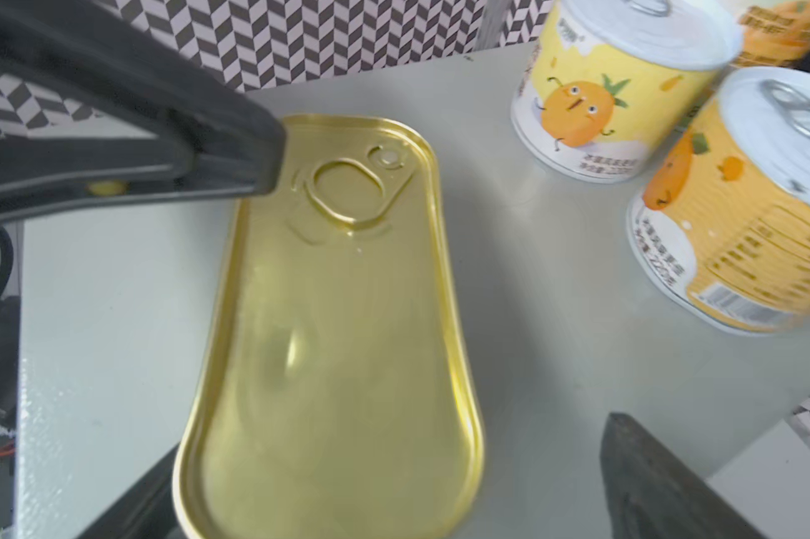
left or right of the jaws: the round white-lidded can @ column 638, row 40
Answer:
Right
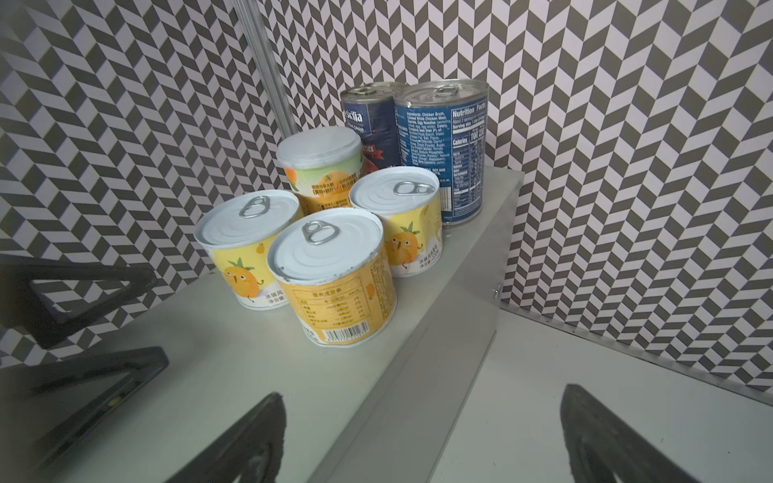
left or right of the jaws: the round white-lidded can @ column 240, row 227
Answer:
Left
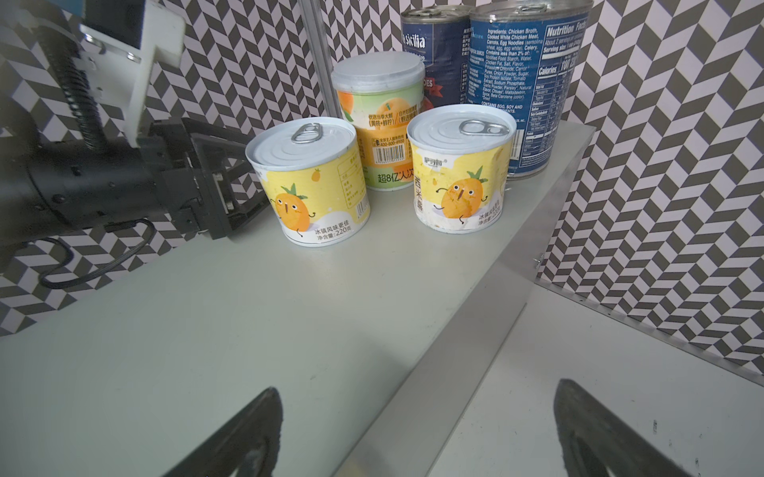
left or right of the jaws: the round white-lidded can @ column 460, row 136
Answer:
Right
